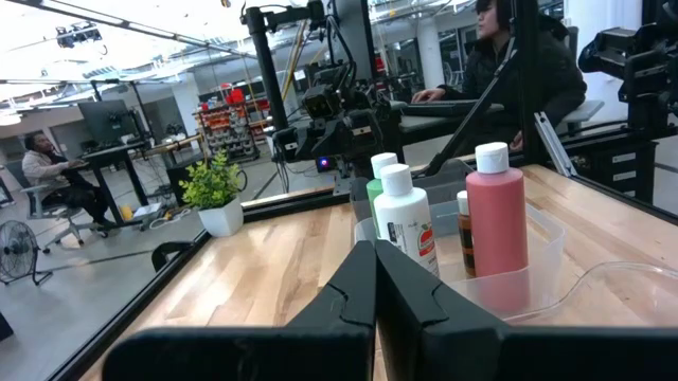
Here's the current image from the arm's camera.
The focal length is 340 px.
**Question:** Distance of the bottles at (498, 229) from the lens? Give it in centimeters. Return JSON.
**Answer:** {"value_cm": 31.4}

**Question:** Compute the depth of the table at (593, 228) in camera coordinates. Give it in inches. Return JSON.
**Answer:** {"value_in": 18.0}

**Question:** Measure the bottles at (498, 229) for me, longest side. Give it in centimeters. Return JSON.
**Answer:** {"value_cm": 12.5}

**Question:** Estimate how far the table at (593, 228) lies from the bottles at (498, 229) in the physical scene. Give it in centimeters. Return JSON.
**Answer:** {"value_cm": 24.2}

